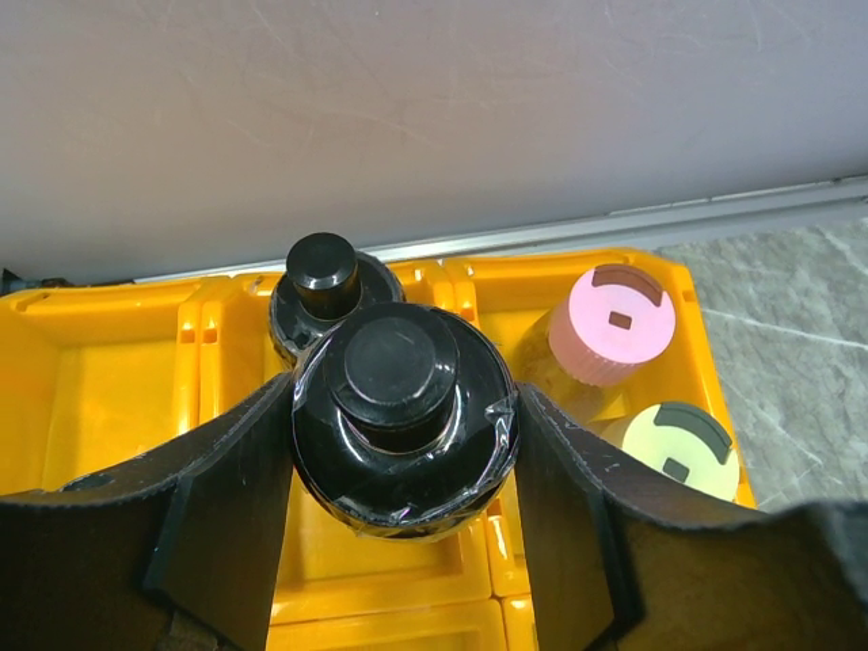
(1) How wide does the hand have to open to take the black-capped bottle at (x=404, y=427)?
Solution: 5.3 centimeters
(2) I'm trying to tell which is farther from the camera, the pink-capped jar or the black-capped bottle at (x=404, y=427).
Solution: the pink-capped jar
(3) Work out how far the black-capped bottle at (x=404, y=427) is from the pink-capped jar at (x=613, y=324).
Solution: 14.1 centimeters
